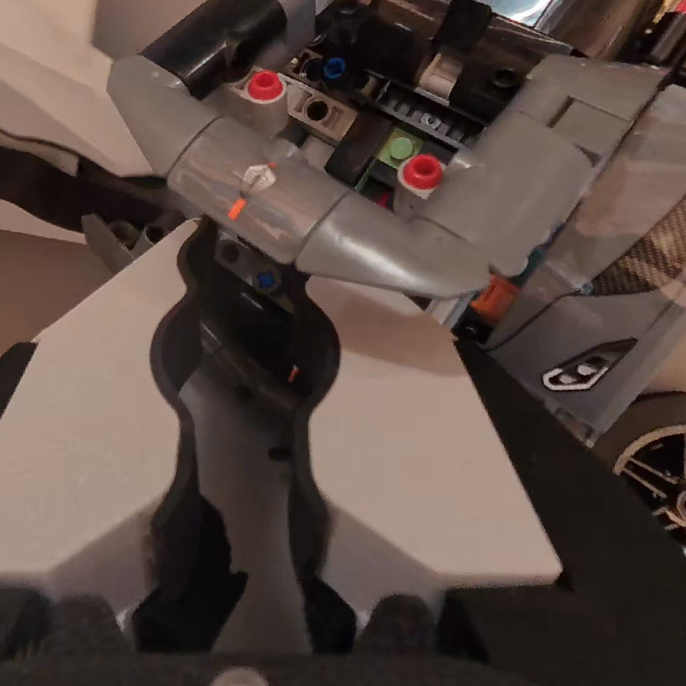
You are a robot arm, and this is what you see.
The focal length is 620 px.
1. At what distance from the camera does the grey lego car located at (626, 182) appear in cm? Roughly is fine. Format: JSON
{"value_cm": 11}
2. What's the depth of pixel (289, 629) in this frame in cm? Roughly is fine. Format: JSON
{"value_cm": 16}
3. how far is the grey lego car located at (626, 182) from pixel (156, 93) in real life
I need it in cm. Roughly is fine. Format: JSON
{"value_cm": 8}
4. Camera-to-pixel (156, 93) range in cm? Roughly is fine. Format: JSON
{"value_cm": 9}
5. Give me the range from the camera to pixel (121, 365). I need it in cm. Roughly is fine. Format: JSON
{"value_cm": 9}
